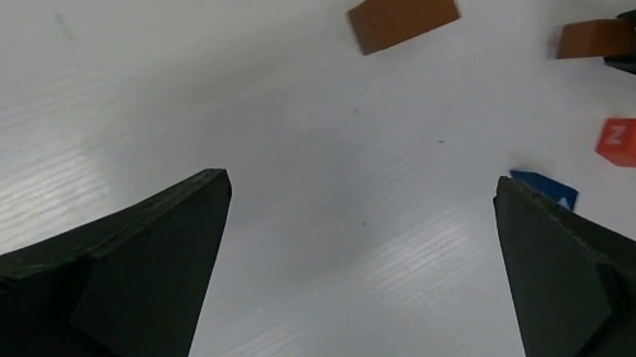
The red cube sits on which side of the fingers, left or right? Right
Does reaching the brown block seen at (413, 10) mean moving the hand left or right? Right
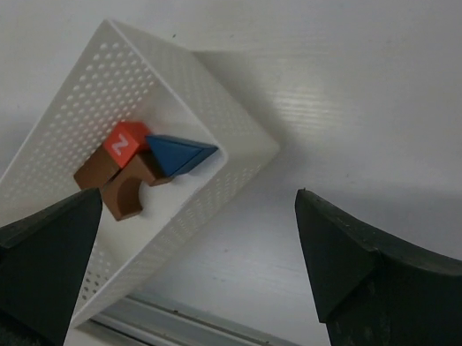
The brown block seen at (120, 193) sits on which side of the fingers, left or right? Left
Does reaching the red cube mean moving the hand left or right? Left
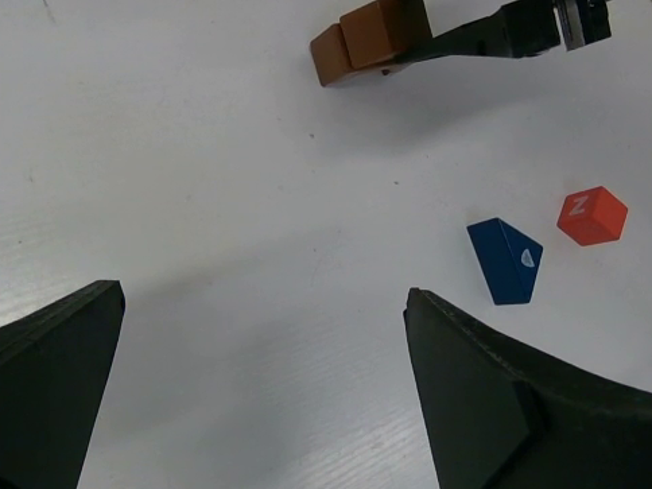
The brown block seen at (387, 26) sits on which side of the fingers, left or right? Right
